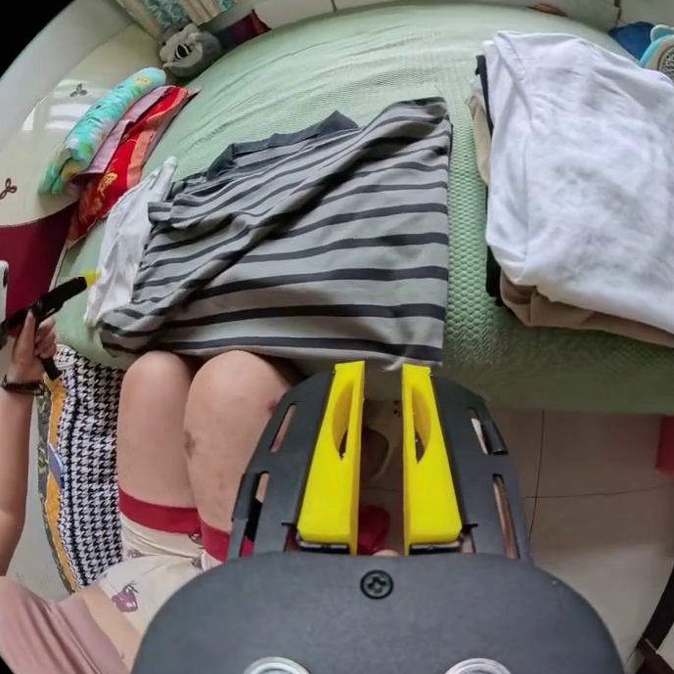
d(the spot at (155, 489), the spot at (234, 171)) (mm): 589
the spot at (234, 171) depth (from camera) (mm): 492
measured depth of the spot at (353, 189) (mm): 345
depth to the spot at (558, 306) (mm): 184
